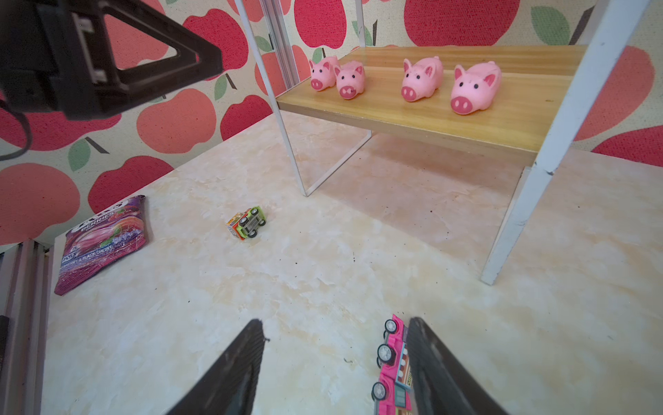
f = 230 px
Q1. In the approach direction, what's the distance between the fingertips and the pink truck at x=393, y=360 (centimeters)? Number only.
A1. 6.0

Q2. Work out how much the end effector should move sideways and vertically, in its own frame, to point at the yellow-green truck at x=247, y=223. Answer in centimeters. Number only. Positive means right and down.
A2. -13.6, 10.3

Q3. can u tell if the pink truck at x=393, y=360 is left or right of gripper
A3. right

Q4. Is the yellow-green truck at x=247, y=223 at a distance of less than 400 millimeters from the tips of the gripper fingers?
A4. Yep.

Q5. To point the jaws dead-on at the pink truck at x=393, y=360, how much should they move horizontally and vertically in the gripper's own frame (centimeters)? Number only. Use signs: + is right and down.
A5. 5.2, 11.7

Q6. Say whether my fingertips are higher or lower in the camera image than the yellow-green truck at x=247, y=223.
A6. Lower.

